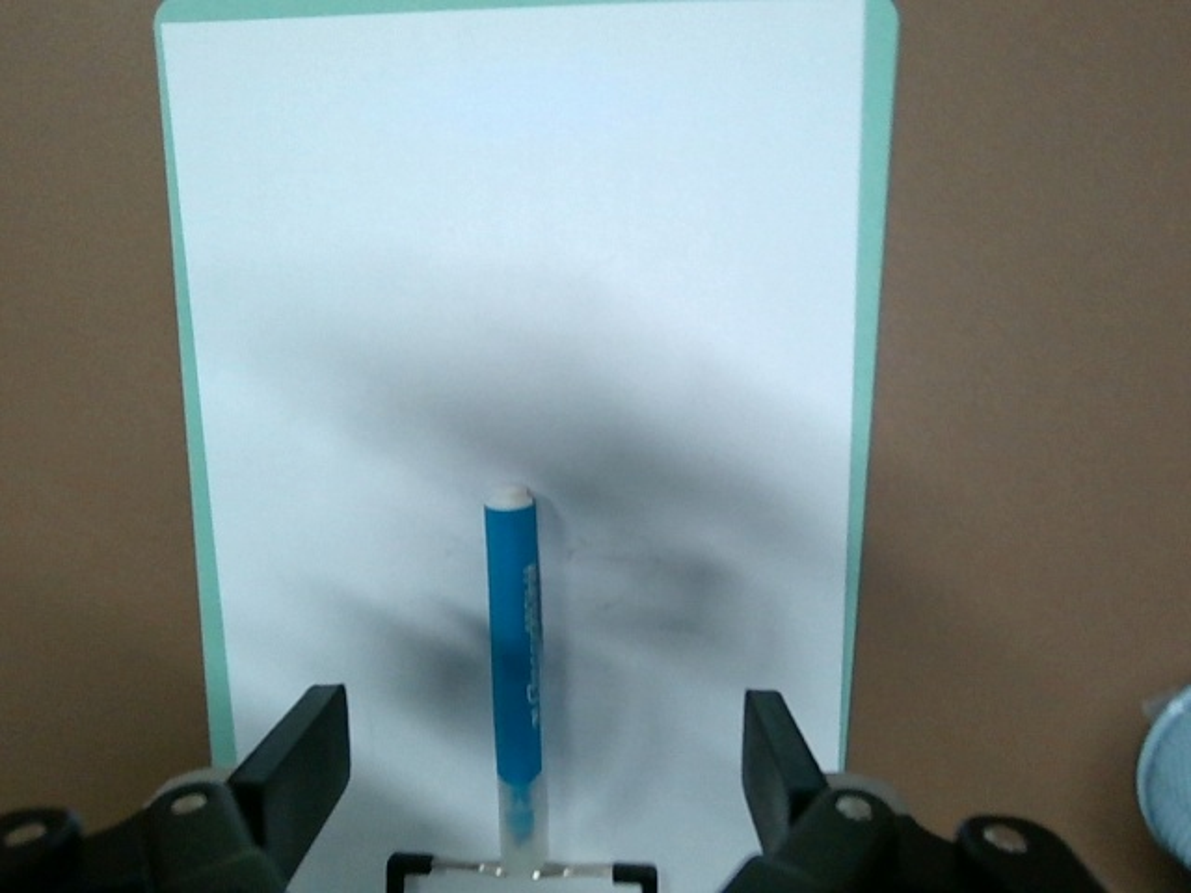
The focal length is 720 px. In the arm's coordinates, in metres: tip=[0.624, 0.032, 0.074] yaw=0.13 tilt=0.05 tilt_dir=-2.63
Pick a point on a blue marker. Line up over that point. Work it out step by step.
Blue marker: pixel (510, 512)
Going straight down, the gripper lands at: (576, 597)
Offset right in the picture ≈ -0.018 m
Offset up in the picture ≈ 0.033 m
Picture right, in the arm's axes = (cos(yaw), sin(yaw)) = (cos(0.13), sin(0.13)) = (0.992, 0.130)
Picture up, in the arm's axes = (-sin(yaw), cos(yaw)) = (-0.130, 0.992)
Move = offset right × picture right + offset up × picture up = -0.018 × (0.992, 0.130) + 0.033 × (-0.130, 0.992) = (-0.022, 0.030) m
Target = tip + move = (0.624, 0.032) + (-0.022, 0.030) = (0.602, 0.062) m
Length of the move = √((-0.022)² + 0.030²) = 0.037 m
Lined up before the move (within 0.02 m)? 0.037 ≥ 0.02, so no
